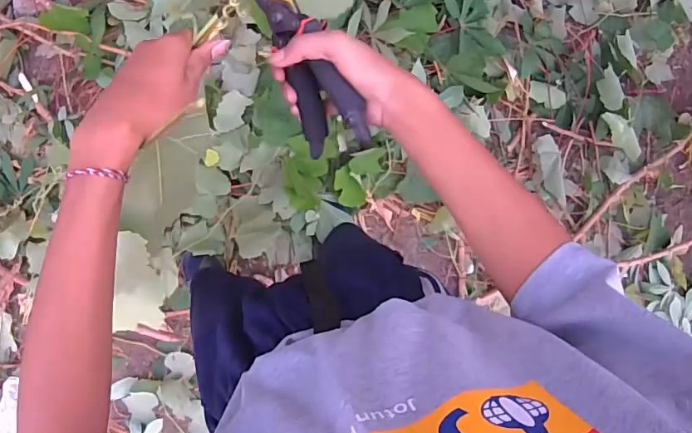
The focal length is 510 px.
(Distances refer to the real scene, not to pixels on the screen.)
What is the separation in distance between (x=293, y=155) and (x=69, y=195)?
40.13 inches

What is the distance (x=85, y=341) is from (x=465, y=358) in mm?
246

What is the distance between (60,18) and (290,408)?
132.4cm

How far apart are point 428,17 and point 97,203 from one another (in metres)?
1.122

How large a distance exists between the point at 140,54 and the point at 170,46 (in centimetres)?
2.4

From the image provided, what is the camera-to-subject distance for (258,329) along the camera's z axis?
52.5 cm

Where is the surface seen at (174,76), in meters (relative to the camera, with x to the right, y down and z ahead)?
(-0.125, -0.105, 0.354)

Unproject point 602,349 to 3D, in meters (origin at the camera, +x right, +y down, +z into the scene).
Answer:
(0.178, 0.089, 0.310)

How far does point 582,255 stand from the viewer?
36.2cm

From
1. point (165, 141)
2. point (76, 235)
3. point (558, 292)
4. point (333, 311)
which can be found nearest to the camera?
point (76, 235)

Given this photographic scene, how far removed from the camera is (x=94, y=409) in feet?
0.956

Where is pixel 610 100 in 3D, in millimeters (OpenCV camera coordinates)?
(743, -318, 1263)

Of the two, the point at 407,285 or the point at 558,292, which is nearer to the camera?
the point at 558,292

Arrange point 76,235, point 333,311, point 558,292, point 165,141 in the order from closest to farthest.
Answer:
point 76,235, point 558,292, point 165,141, point 333,311

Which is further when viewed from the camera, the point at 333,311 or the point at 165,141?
the point at 333,311

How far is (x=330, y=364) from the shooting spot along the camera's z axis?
13.31 inches

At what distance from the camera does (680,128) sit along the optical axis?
57.02 inches

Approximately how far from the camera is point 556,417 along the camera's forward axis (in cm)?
25.4

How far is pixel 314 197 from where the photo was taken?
129.7 centimetres

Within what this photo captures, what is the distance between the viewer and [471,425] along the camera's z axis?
0.806ft

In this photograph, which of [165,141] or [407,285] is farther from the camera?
[407,285]

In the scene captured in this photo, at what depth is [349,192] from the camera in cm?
136.7

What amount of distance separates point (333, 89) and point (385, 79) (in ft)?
0.148
